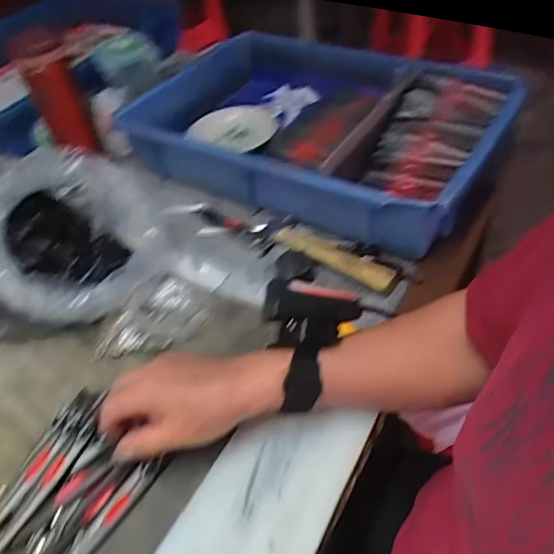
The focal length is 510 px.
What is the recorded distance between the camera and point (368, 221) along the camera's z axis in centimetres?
49.6

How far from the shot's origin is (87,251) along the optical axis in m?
0.548

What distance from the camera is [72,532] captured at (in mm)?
369

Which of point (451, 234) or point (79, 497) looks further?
point (451, 234)

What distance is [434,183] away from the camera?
59.8 centimetres

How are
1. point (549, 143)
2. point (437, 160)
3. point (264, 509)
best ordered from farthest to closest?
point (549, 143), point (437, 160), point (264, 509)

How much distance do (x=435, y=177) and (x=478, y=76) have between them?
0.565ft

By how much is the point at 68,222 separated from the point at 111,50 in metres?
0.492

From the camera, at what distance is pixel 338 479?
1.245 ft

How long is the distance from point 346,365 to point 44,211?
1.151ft

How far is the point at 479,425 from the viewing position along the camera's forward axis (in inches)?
11.05

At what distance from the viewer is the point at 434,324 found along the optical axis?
388 millimetres

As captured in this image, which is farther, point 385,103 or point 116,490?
point 385,103

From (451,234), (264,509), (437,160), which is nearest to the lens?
(264,509)

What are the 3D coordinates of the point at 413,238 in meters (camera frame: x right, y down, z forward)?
(0.136, -0.039, 0.512)

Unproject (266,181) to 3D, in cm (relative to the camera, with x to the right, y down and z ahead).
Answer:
(-1.1, -10.6, 57.2)

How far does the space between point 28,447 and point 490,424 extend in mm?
367

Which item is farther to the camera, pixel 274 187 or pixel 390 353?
pixel 274 187

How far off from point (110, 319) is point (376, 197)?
10.92 inches

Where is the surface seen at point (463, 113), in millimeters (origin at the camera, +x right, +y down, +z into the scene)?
(225, -197, 619)

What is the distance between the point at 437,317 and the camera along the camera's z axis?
0.391m

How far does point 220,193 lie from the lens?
663 millimetres

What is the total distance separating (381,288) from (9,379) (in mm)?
357
